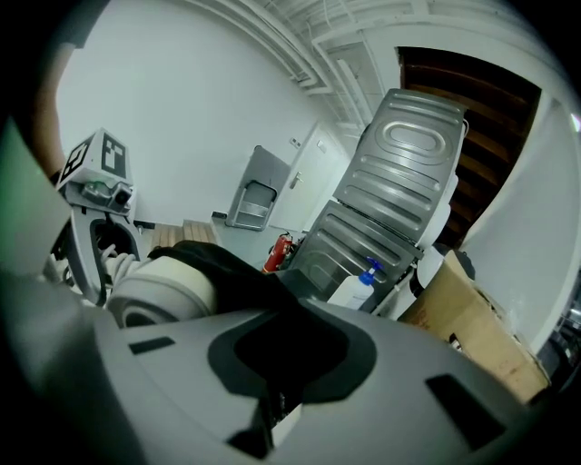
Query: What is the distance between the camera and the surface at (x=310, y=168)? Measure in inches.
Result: Roughly 94.2 in from the viewpoint.
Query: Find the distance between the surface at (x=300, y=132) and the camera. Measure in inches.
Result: Its depth is about 74.0 in.
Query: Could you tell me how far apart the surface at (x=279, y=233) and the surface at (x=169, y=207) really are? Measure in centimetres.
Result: About 172.6 cm.
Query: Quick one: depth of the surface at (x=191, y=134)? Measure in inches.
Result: 41.9 in from the camera.
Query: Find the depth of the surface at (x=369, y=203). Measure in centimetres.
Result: It's 58.4 cm away.
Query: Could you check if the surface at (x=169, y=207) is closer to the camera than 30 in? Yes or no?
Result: No
